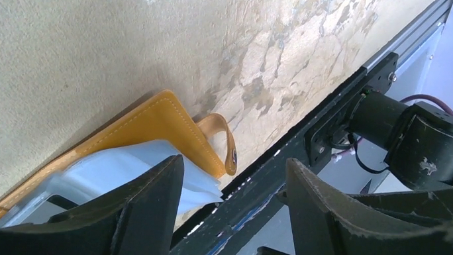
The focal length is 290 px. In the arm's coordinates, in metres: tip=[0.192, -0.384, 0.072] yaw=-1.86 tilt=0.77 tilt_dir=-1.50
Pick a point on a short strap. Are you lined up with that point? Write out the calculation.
Short strap: pixel (212, 124)
Going straight down, the gripper lands at: (184, 123)
Error right in the image: about 0.023 m
Error up in the image: about -0.014 m
Image right, in the arm's axes = (cos(yaw), sin(yaw)) = (cos(-1.86), sin(-1.86)) = (-0.285, -0.958)
Image up, in the arm's axes = (-sin(yaw), cos(yaw)) = (0.958, -0.285)
Move = error right * image right + error up * image up = 0.023 * (-0.285, -0.958) + (-0.014) * (0.958, -0.285) = (-0.020, -0.018) m
New position = tip + move = (0.192, -0.384) + (-0.020, -0.018) = (0.172, -0.402) m
Length of the move = sqrt((-0.020)^2 + (-0.018)^2) = 0.027 m
Lined up (within 0.02 m)? 0.027 >= 0.02, so no
